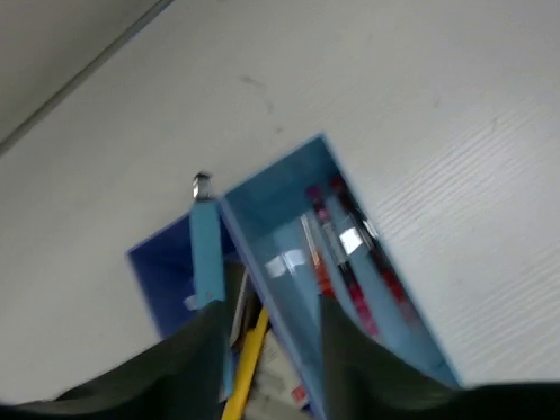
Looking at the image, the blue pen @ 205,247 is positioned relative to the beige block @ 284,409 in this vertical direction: up.
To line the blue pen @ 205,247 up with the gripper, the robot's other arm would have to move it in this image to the right.
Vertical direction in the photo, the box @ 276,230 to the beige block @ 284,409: down.
